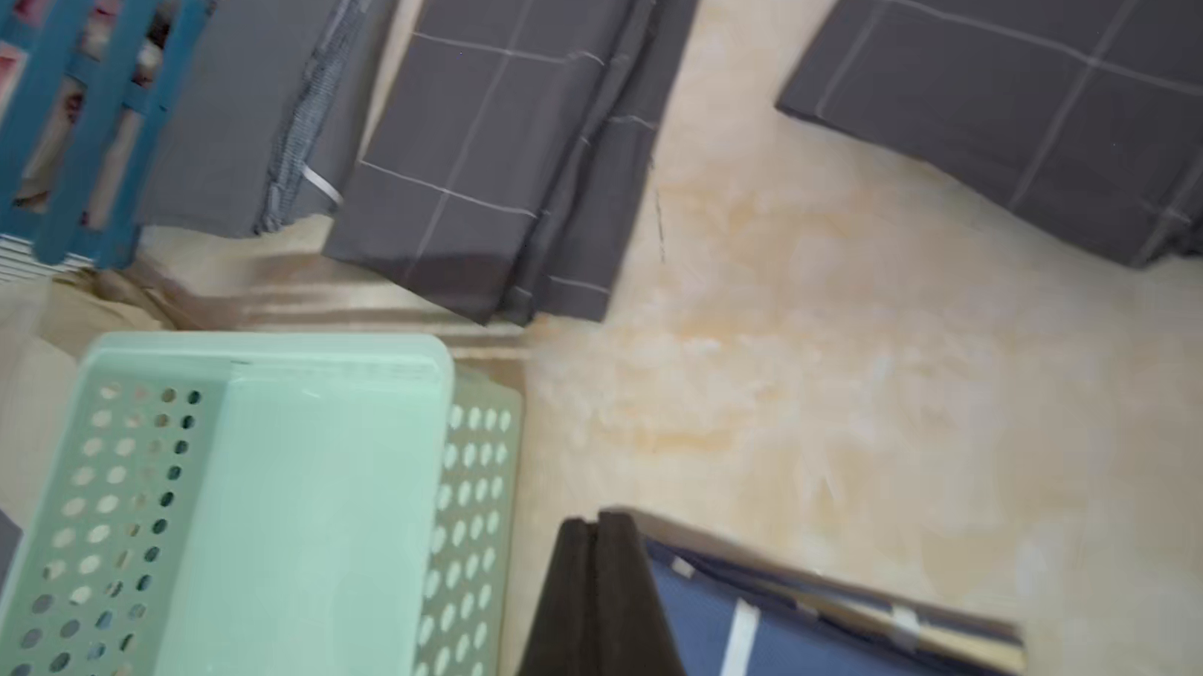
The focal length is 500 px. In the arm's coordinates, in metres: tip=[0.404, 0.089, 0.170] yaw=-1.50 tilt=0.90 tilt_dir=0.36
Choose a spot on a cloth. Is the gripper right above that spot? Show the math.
Cloth: pixel (500, 175)
Where the gripper would land: (702, 524)
Gap right in the picture ≈ -0.099 m
Gap up in the picture ≈ 0.173 m
Picture right, in the arm's axes = (cos(yaw), sin(yaw)) = (cos(-1.50), sin(-1.50)) = (0.071, -0.997)
Picture up, in the arm's axes = (-sin(yaw), cos(yaw)) = (0.997, 0.071)
Move = gap right * picture right + gap up * picture up = -0.099 * (0.071, -0.997) + 0.173 * (0.997, 0.071) = (0.165, 0.111) m
New position = tip + move = (0.404, 0.089) + (0.165, 0.111) = (0.569, 0.200) m
Length of the move = sqrt(0.165^2 + 0.111^2) = 0.199 m
Lined up (within 0.02 m)? 0.199 >= 0.02, so no
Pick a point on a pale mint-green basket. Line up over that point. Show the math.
Pale mint-green basket: pixel (262, 562)
Where the gripper would land: (702, 524)
Gap right in the picture ≈ -0.265 m
Gap up in the picture ≈ -0.026 m
Picture right, in the arm's axes = (cos(yaw), sin(yaw)) = (cos(-1.50), sin(-1.50)) = (0.071, -0.997)
Picture up, in the arm's axes = (-sin(yaw), cos(yaw)) = (0.997, 0.071)
Move = gap right * picture right + gap up * picture up = -0.265 * (0.071, -0.997) + (-0.026) * (0.997, 0.071) = (-0.045, 0.262) m
New position = tip + move = (0.404, 0.089) + (-0.045, 0.262) = (0.359, 0.351) m
Length of the move = sqrt((-0.045)^2 + 0.262^2) = 0.266 m
Lined up before moving (within 0.02 m)? 0.266 >= 0.02, so no
